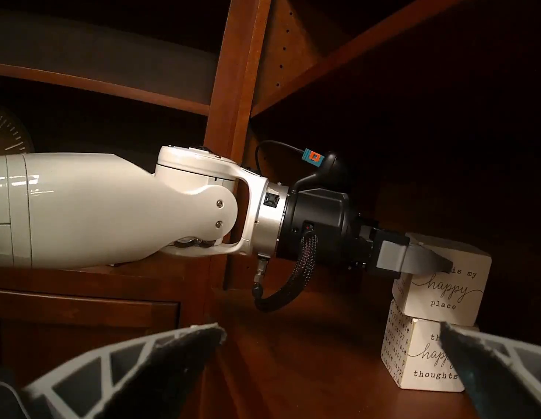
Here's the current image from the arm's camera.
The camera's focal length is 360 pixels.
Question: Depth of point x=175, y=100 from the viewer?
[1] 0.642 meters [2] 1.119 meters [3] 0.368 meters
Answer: 1

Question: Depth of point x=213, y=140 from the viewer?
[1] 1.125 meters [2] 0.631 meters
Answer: 2

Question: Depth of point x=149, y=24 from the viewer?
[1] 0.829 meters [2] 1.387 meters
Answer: 1

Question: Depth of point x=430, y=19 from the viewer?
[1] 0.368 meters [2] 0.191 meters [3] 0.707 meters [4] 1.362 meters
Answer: 2

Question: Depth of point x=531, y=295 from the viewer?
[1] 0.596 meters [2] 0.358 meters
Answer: 2

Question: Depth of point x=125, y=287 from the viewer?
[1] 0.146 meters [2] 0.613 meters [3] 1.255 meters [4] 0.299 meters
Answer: 2

